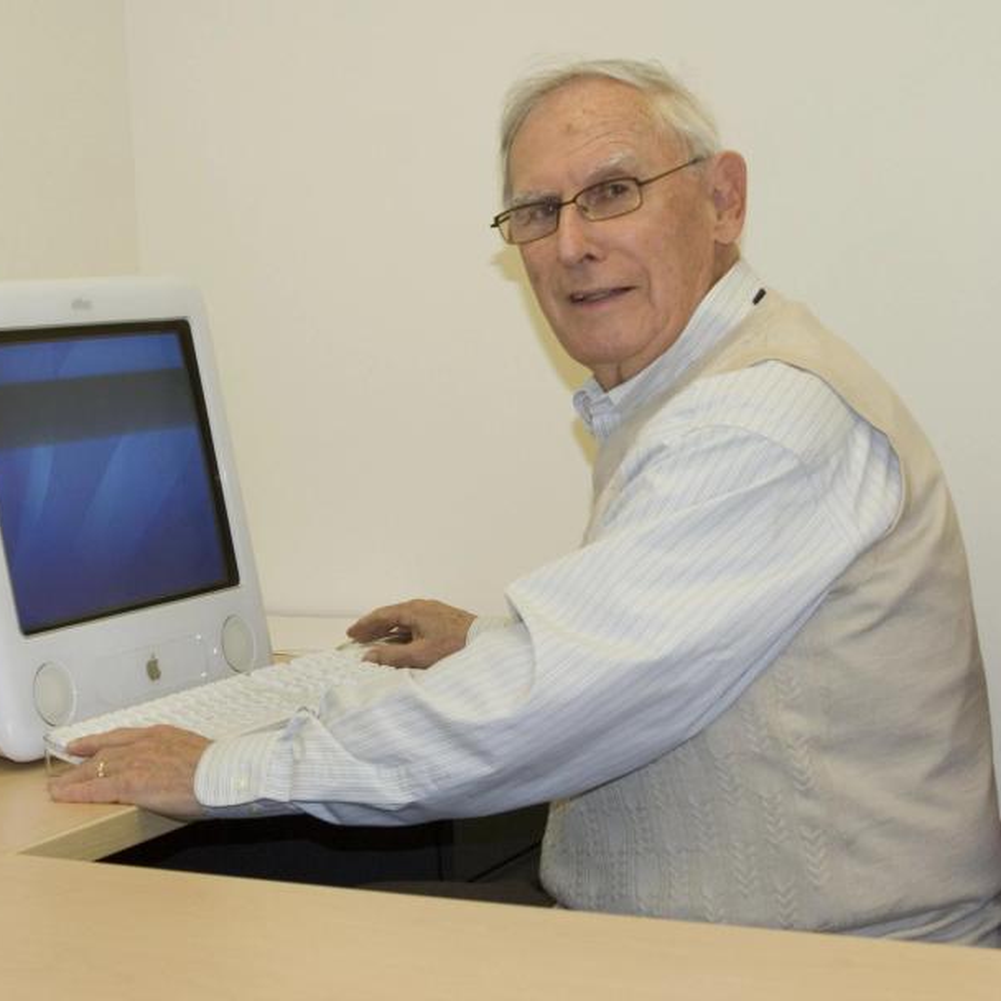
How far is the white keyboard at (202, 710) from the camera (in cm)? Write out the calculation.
Edge pixels: (54, 759), (381, 666)
Real span ≈ 36.4 cm
Apparent span = sqrt((381 - 54)^2 + (759 - 666)^2) = 340 px
Focal length ≈ 1610 px
Depth = focal length * real span / apparent span = 1610 * 36.4 / 340 = 172.4 cm
